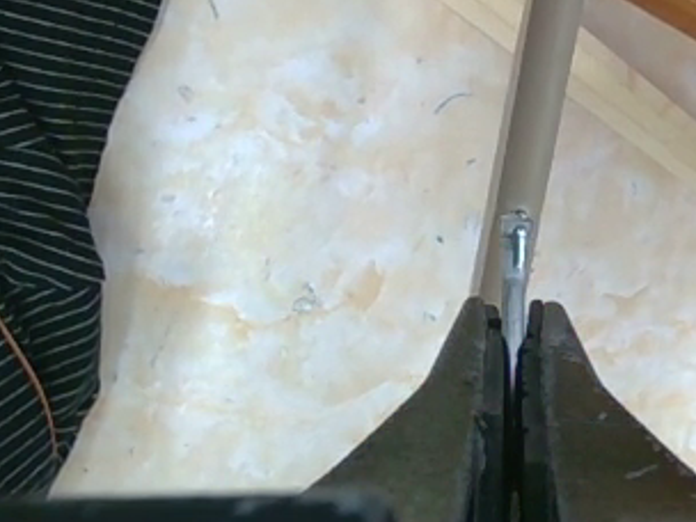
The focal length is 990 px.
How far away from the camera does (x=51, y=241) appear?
0.327 metres

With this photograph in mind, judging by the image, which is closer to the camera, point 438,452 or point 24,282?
point 438,452

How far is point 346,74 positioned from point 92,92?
3.70 inches

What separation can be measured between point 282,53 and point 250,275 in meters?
0.085

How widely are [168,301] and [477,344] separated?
271 mm

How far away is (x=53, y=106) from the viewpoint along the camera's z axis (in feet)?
1.080

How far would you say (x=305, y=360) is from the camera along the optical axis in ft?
1.343

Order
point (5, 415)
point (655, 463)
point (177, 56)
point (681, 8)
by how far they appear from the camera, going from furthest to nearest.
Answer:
point (681, 8) > point (177, 56) > point (5, 415) > point (655, 463)

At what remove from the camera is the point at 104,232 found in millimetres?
365

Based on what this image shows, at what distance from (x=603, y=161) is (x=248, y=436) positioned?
195 mm

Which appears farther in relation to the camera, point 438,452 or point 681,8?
point 681,8

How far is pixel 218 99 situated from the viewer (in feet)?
1.204

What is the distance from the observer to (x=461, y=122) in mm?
407

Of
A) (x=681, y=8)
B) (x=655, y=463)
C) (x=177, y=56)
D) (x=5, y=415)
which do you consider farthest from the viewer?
(x=681, y=8)

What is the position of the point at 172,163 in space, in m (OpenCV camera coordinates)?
(-0.061, -0.035, 0.367)

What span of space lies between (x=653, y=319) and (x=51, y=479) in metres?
0.281

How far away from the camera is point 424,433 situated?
9.4 cm

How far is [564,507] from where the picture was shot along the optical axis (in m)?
0.073

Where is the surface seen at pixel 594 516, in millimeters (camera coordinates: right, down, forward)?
(18, 19, 72)

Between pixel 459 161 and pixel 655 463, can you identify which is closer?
pixel 655 463

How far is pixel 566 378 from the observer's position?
10.7 cm

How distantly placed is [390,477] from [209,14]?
297 mm

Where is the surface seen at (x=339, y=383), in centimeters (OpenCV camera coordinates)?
(-0.1, 5.0, 41.8)
